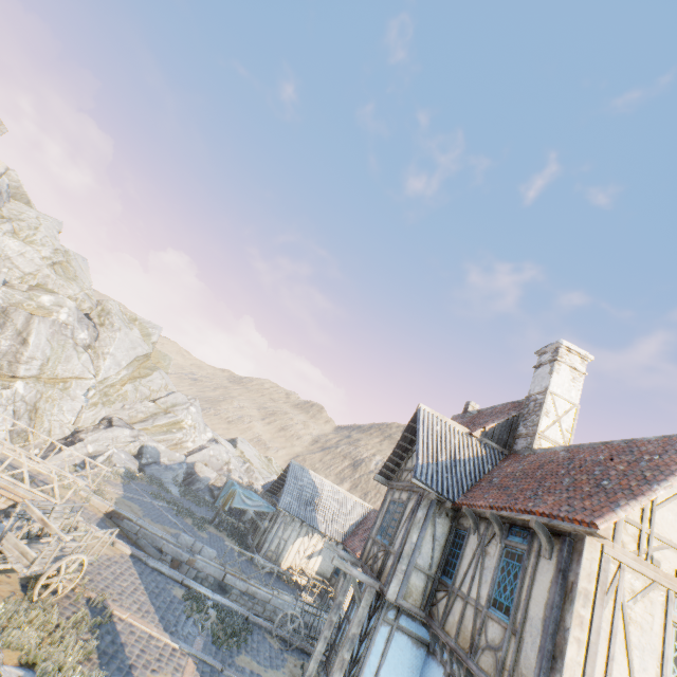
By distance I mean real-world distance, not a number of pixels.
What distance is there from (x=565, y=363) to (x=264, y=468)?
41764 mm

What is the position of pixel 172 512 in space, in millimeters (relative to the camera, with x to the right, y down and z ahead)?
(-10790, 11342, 22062)

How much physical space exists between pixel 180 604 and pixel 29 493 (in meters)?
7.42

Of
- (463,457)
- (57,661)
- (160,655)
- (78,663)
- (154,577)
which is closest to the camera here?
(57,661)

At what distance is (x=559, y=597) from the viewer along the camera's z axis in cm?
584

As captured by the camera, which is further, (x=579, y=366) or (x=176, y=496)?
(x=176, y=496)

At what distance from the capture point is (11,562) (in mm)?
8148

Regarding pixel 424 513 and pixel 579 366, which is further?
pixel 579 366

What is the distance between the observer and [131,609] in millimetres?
10203

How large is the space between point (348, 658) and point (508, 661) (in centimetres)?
497

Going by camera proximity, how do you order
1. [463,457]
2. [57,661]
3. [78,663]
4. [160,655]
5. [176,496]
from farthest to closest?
[176,496], [463,457], [160,655], [78,663], [57,661]

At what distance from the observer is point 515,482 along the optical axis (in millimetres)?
9375

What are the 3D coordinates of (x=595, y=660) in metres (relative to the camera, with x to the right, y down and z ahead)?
(4.03, 5.06, 5.32)

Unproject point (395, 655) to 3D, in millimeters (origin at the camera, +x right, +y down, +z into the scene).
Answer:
(1535, 8592, 9180)

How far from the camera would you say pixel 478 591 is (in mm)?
7668

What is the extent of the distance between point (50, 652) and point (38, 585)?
174cm

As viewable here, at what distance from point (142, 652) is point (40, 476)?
1116 centimetres

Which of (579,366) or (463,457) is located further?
(579,366)

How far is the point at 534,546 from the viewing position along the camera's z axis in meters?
6.87

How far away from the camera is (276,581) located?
20250 mm

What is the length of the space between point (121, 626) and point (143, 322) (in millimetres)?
35969

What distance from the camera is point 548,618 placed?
5.76 m

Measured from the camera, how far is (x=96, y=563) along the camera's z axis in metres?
11.6
